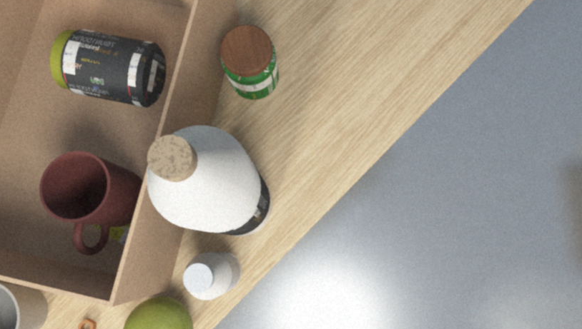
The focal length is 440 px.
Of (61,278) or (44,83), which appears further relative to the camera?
(44,83)

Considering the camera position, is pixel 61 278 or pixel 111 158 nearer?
pixel 61 278

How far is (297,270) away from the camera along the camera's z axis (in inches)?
50.82

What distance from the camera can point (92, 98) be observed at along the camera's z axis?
2.063 ft

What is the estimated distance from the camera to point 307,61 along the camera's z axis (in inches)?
24.82

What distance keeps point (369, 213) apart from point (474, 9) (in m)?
0.774

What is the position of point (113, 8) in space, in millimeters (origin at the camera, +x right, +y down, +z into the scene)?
(-265, -232, 654)

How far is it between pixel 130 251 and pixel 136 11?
1.289 ft

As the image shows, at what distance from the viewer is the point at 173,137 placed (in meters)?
0.292

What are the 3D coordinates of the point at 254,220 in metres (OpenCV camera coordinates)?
(-0.040, 0.061, 0.478)

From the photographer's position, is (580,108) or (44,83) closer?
(44,83)

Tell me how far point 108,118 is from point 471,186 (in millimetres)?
1070

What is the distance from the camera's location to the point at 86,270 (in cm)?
55.8

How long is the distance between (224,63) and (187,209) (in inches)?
9.93

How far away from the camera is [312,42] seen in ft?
2.085

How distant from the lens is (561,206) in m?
1.297

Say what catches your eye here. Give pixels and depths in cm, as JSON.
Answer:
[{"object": "mug", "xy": [84, 191], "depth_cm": 58.1}, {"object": "bottle", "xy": [207, 183], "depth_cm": 32.3}, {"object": "jar", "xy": [109, 66], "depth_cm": 54.6}]

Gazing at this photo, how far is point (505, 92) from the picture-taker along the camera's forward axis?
1369mm
